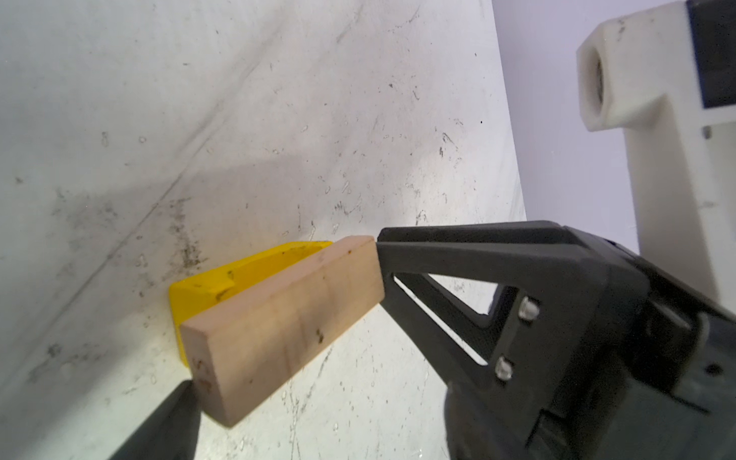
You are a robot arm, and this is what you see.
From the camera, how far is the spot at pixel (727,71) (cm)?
About 10.5 centimeters
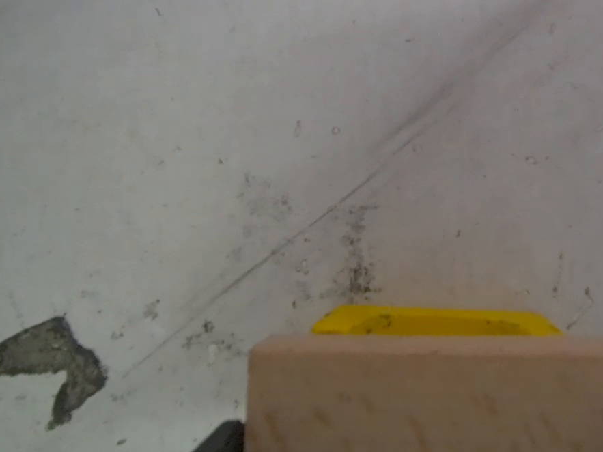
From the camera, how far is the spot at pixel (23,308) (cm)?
About 16.2 centimeters
